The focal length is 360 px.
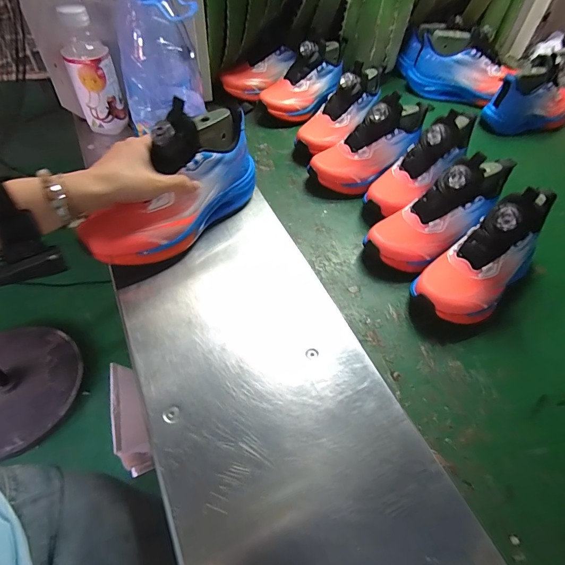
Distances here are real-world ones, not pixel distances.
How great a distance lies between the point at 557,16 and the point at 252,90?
834 millimetres

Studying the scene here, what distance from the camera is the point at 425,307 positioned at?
48.2cm

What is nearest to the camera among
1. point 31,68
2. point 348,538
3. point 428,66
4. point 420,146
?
point 348,538

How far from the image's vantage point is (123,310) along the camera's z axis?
422 millimetres

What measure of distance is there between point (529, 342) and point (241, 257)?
0.389 meters

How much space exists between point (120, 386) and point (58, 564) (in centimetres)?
57.6

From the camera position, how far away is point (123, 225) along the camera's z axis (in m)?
0.426

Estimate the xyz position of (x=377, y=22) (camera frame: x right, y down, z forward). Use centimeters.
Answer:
(19.9, -54.7, 75.9)

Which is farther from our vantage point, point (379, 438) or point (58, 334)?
point (58, 334)

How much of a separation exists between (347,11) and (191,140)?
1.759 ft

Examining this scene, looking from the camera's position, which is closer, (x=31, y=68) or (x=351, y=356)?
(x=351, y=356)

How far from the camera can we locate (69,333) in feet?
4.025

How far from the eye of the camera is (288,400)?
0.370m

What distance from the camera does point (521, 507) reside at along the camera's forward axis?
0.344 meters

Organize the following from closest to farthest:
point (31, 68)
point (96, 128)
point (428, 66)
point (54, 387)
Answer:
point (96, 128) < point (428, 66) < point (54, 387) < point (31, 68)

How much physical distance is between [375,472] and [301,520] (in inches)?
3.07

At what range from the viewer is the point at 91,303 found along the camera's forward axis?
4.107 feet

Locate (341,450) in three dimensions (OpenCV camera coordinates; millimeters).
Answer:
(55, 158, 340)

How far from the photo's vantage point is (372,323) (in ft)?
1.526

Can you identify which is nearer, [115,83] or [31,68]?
[115,83]

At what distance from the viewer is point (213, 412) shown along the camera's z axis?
357mm

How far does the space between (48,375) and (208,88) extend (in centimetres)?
95.6

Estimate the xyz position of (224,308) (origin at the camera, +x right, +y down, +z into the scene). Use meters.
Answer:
(-0.070, 0.031, 0.432)
